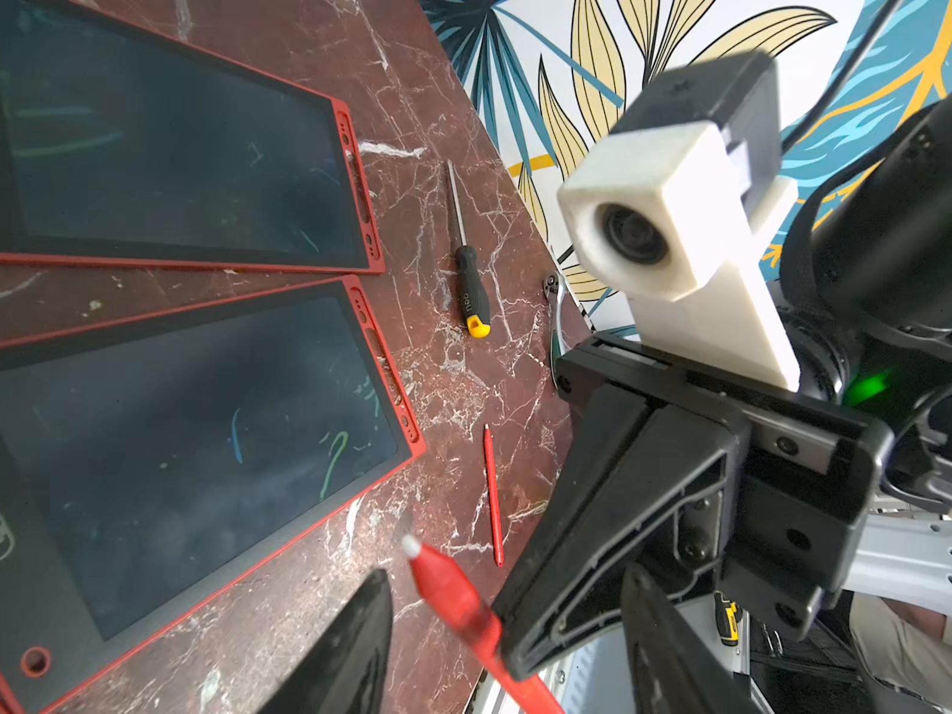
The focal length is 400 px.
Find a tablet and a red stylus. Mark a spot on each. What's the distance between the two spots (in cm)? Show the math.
Tablet: at (147, 447), depth ≈ 20.4 cm
Red stylus: at (489, 447), depth ≈ 38.2 cm
Offset across the image ≈ 17.2 cm
Depth offset = 38.2 - 20.4 = 17.8 cm
Total distance = √(offset across the image² + depth offset²) = √(17.2² + 17.8²) = 24.8 cm
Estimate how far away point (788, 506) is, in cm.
12.0
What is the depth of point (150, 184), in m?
0.23
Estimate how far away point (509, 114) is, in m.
0.55
